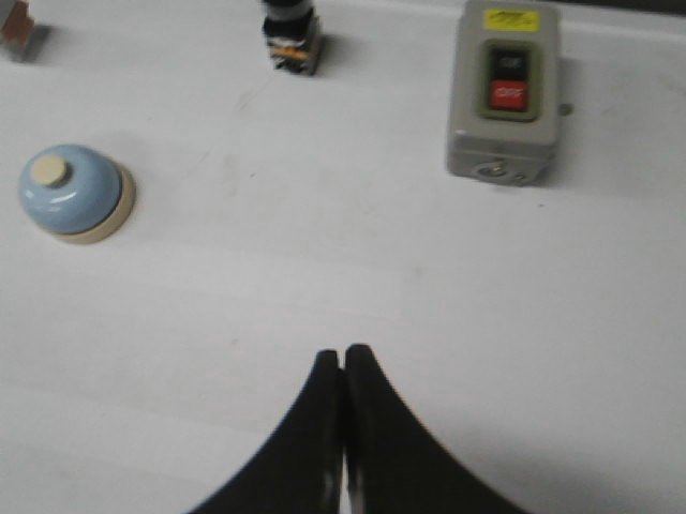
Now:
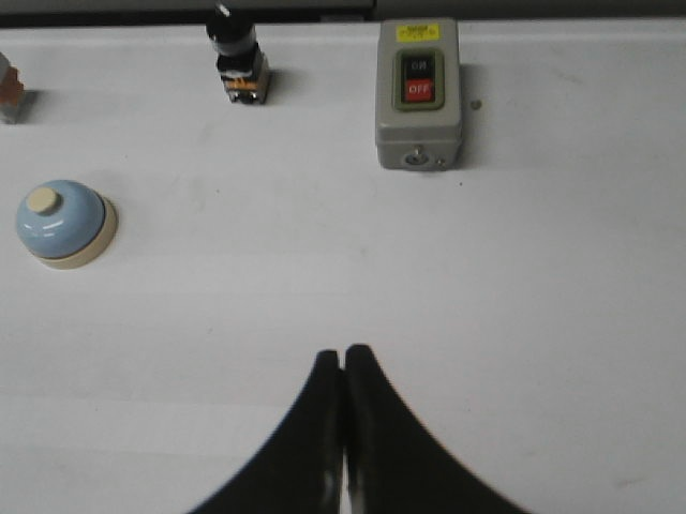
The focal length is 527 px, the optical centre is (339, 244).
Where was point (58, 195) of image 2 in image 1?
[67, 166]
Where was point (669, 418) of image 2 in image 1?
out of view
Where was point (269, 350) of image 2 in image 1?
[295, 379]
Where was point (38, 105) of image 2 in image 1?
[49, 44]
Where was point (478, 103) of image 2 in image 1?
[568, 107]
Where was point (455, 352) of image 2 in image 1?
[509, 413]
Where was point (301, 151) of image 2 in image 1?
[353, 140]
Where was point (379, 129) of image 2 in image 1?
[456, 135]
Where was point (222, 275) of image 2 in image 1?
[249, 281]
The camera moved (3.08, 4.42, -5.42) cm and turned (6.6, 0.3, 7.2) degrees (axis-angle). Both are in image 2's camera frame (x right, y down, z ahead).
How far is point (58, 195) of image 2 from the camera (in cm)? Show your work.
In image 1: (67, 166)
Lens distortion: small
Without the rotation = (67, 166) rotated by (-6.6, -0.3, -7.2) degrees = (62, 262)
Disparity in y = 262 − 195 = 67 px
Pixels from centre = 262 − 244 = 18 px
Depth = (focal length × move down − pixels from centre × move ahead) ÷ disparity = (527 × 4.42 − 18 × (-5.42)) ÷ 67 = (2329.34 − (-97.56)) ÷ 67 = 2426.9 ÷ 67 = 36.2 cm
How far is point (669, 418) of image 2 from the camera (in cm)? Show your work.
In image 1: out of view, so can't triangulate
Depth ≈ 30.3 cm
